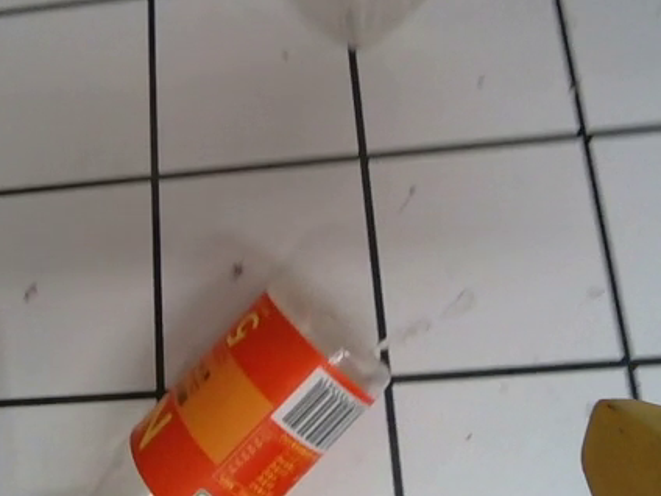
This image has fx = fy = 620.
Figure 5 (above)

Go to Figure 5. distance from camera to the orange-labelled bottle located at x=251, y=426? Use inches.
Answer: about 8.3 inches
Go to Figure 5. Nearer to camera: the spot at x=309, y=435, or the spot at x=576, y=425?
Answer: the spot at x=309, y=435
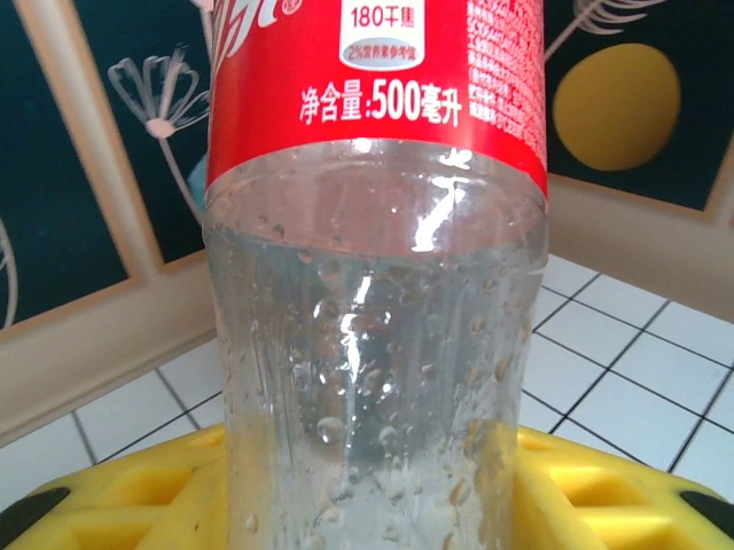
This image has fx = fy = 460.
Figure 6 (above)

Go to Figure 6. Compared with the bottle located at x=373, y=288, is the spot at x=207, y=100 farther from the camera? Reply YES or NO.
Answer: YES
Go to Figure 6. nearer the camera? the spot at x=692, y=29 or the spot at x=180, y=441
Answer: the spot at x=180, y=441
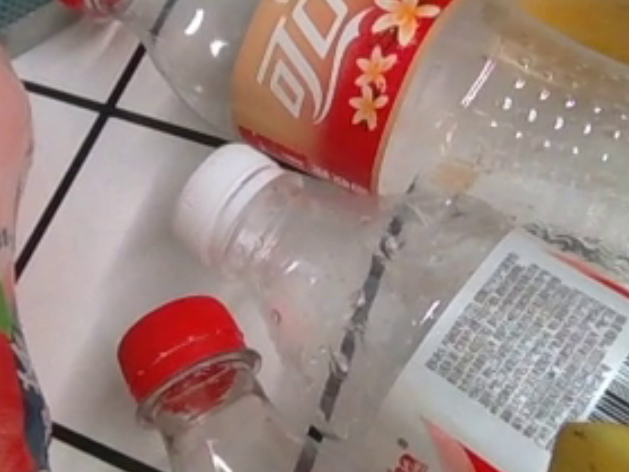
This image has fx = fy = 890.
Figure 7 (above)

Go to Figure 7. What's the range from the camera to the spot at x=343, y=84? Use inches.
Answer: about 8.7 inches
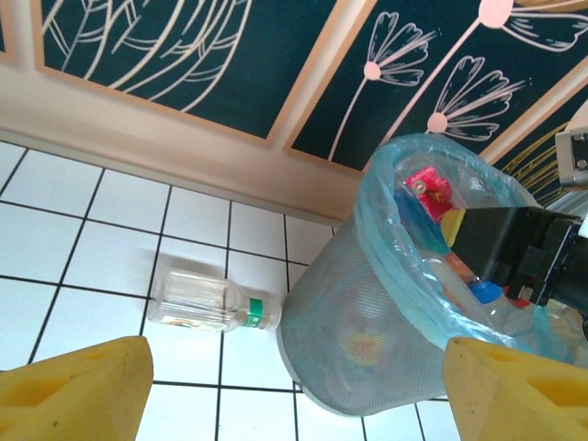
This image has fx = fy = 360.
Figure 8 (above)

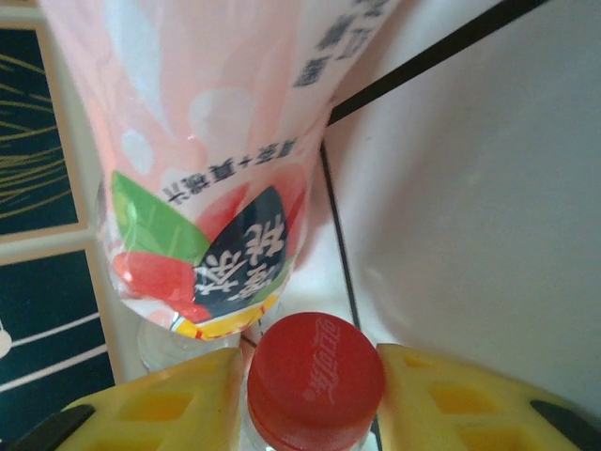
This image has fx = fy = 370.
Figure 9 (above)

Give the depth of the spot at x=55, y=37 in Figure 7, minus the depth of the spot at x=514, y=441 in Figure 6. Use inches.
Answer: 8.9 inches
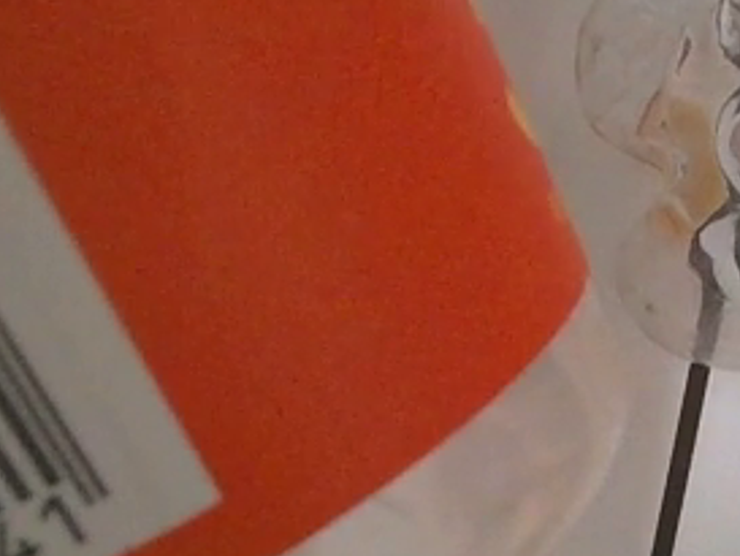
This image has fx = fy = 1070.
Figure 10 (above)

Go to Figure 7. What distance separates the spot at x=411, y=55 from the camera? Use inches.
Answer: about 8.6 inches
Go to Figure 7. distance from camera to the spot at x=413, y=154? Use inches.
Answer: about 8.8 inches
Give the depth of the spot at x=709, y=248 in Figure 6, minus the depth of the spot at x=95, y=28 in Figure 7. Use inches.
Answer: 13.1 inches
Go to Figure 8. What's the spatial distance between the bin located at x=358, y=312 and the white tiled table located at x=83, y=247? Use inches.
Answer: about 14.0 inches
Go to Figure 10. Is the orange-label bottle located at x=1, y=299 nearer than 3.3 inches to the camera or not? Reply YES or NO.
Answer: YES
